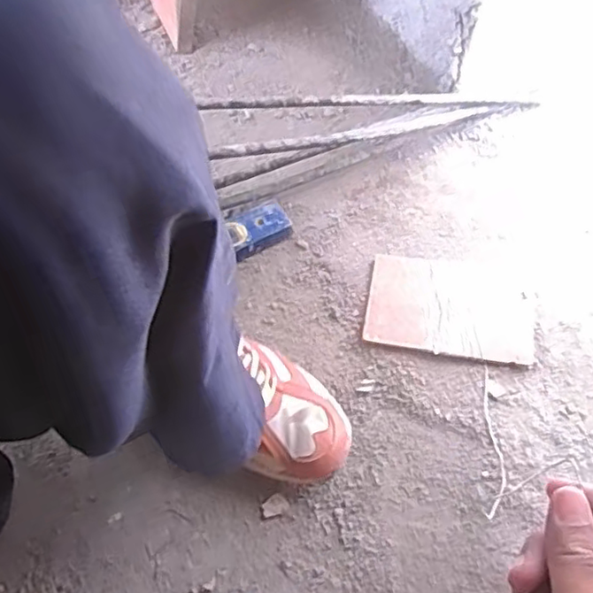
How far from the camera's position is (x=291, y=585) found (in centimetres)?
55.6

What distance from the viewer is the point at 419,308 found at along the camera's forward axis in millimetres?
684

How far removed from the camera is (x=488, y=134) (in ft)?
2.744

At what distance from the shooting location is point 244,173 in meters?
0.737

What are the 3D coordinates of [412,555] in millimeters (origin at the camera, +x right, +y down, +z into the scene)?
(106, 236, 565)

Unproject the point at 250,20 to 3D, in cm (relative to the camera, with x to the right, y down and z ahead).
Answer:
(-7.3, -43.3, 97.5)

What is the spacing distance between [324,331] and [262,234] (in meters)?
0.141

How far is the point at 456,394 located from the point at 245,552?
0.855 ft

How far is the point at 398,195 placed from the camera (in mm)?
793

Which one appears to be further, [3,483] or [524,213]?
[524,213]

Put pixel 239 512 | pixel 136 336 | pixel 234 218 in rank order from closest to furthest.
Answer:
pixel 136 336
pixel 239 512
pixel 234 218

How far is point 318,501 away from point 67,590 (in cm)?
24.0

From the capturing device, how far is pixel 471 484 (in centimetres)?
59.5

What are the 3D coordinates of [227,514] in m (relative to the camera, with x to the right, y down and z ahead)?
(-0.066, 0.207, 0.590)

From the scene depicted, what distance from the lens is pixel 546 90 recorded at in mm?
848

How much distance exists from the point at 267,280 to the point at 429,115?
0.299 m

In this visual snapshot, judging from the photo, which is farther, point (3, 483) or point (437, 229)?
point (437, 229)

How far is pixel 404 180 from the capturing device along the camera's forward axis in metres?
0.804

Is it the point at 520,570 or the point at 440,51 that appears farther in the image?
the point at 440,51

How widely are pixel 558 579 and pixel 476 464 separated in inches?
13.36

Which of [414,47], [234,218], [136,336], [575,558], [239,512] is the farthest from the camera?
[414,47]

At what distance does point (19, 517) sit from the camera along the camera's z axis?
1.945 feet

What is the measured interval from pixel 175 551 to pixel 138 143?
494mm
